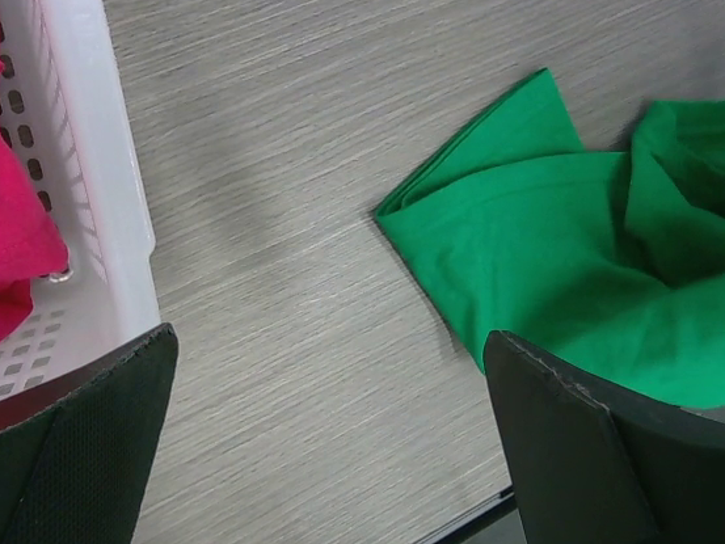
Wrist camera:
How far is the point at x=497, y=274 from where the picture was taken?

approx. 330 millimetres

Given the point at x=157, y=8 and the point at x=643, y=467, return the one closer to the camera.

the point at x=643, y=467

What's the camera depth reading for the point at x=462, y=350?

approx. 344 millimetres

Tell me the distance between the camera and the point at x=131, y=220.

approx. 166 millimetres

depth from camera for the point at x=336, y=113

approx. 290 millimetres

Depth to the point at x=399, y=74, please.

approx. 298 millimetres

